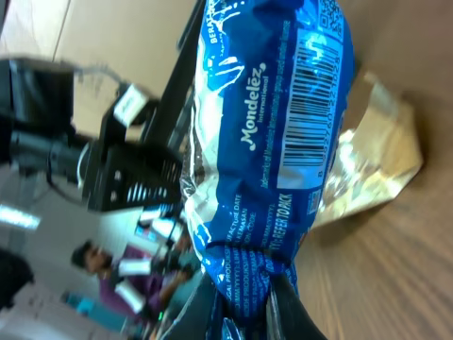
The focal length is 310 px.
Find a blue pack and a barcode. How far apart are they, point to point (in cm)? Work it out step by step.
Blue pack: pixel (276, 72), depth ≈ 7.0 cm
Barcode: pixel (309, 135), depth ≈ 7.6 cm
Gap in the image plane ≈ 1.6 cm
Depth gap = 7.6 − 7.0 = 0.6 cm
Straight-line distance = √(gap in the image plane² + depth gap²) = √(1.6² + 0.6²) = 1.7 cm
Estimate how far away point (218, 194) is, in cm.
7.6
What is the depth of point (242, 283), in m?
0.075
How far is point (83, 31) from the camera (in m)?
0.877
